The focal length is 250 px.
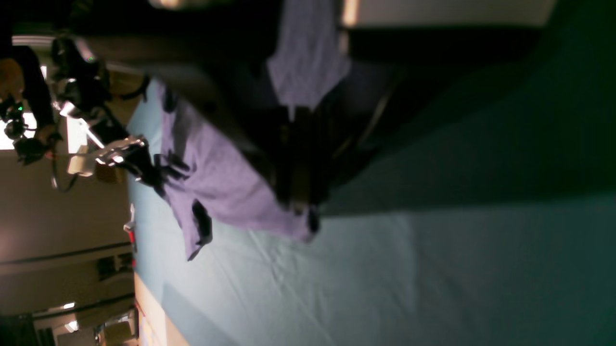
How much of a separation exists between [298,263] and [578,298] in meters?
0.20

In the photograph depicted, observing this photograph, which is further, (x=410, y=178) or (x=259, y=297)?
(x=259, y=297)

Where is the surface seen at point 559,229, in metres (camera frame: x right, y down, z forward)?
(0.118, 0.027, 0.119)

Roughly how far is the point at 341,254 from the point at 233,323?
10.06 inches

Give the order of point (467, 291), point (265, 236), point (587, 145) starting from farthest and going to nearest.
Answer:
point (265, 236) → point (467, 291) → point (587, 145)

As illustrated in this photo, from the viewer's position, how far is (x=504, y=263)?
0.450 ft

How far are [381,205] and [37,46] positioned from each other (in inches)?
36.73

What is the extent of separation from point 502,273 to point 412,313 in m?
0.07

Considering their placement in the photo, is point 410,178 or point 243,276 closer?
point 410,178

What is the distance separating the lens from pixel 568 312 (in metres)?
0.12

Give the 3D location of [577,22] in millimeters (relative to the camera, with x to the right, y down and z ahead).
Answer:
(120, -67, 107)

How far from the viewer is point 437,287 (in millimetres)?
162

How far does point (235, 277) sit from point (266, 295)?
8.3cm

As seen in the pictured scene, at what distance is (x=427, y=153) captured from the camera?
6.41 inches

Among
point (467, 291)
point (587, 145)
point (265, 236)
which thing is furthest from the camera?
point (265, 236)

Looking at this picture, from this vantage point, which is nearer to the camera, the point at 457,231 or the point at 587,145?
the point at 587,145

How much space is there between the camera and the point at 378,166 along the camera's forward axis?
18.9cm

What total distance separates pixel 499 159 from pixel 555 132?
0.03m

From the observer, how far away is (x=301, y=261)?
25.1cm

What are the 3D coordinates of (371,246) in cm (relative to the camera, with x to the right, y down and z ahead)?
(5.0, 5.9, 19.5)

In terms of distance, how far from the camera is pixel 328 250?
0.23 meters

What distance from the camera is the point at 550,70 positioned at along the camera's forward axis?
0.12m

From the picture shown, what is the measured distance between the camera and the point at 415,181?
0.556 feet
